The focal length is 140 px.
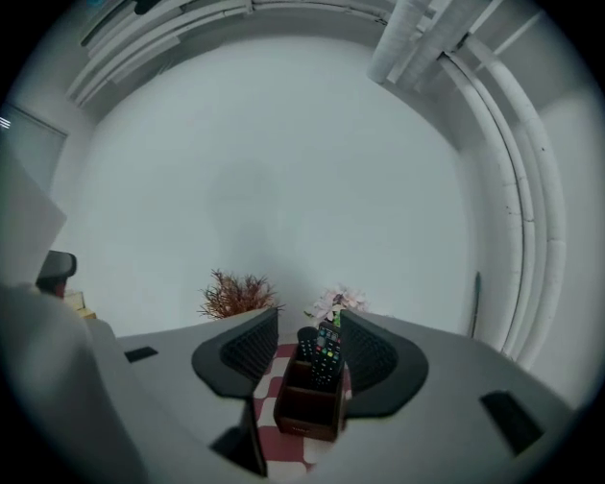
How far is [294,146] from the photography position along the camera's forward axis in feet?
1.596

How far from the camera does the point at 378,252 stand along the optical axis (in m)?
0.493

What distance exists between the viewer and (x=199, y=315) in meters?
0.464

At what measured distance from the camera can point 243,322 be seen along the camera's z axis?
0.081 meters

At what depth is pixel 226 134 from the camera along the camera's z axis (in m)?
0.475

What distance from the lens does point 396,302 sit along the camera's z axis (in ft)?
1.615

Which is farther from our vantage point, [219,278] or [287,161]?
[287,161]

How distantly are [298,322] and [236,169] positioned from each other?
59.5 centimetres

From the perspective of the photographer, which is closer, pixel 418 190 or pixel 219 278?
pixel 219 278

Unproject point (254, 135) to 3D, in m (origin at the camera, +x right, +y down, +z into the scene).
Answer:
(-0.188, -0.416, 0.481)

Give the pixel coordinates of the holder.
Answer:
[308, 400]

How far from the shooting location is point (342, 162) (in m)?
0.493

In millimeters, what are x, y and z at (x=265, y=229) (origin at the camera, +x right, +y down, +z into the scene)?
(-124, -40, 477)

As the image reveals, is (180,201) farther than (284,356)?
Yes

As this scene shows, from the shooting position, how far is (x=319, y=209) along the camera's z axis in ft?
1.593

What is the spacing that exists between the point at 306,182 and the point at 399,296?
22.19 inches

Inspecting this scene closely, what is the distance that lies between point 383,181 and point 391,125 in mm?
329

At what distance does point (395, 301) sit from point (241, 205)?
68.0 centimetres
